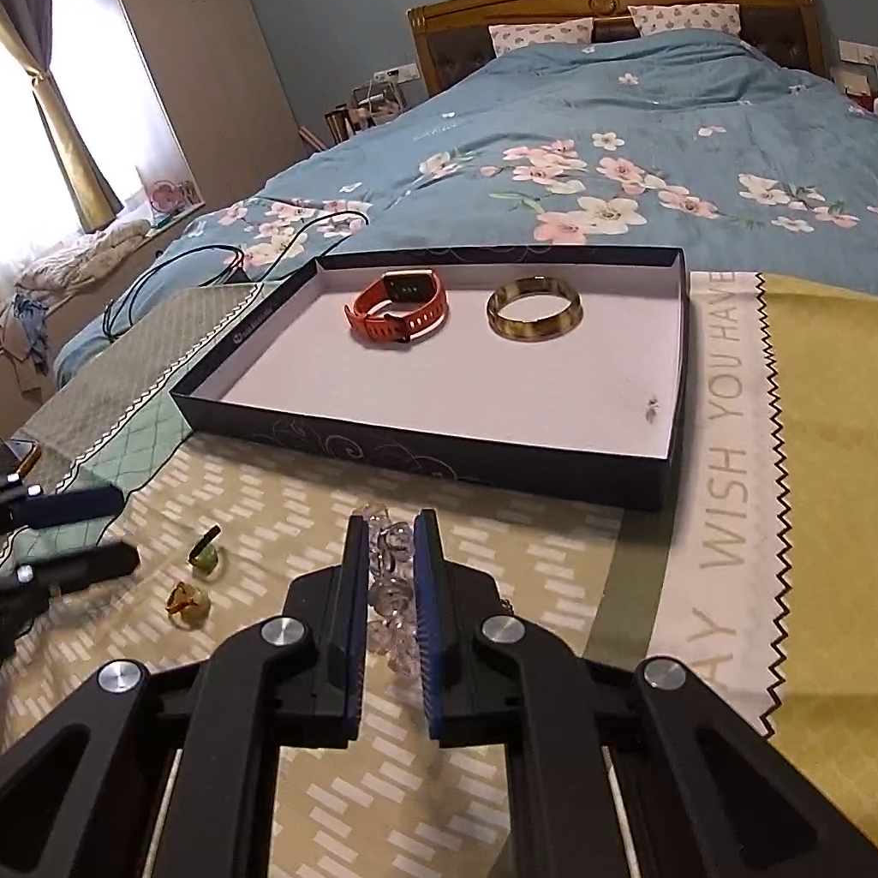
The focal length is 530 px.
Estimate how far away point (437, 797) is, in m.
0.136
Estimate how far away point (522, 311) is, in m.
0.336
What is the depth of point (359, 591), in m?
0.093
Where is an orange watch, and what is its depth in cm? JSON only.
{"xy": [400, 286], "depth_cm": 38.0}
